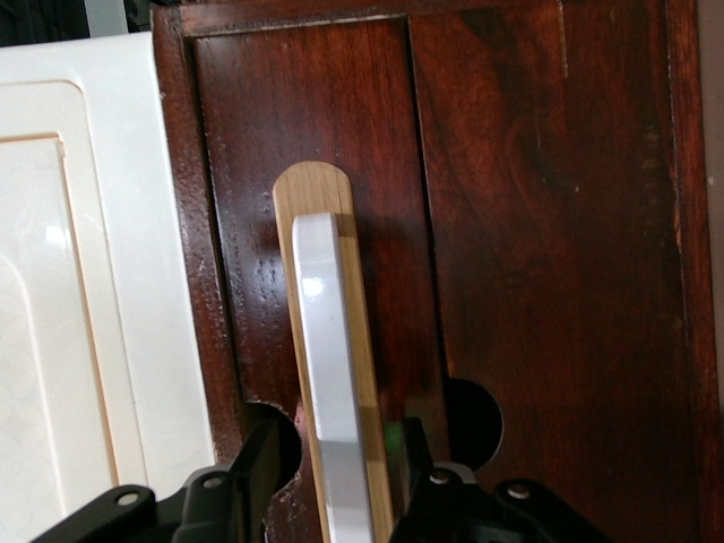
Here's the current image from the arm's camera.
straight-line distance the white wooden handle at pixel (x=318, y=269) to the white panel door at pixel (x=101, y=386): 106mm
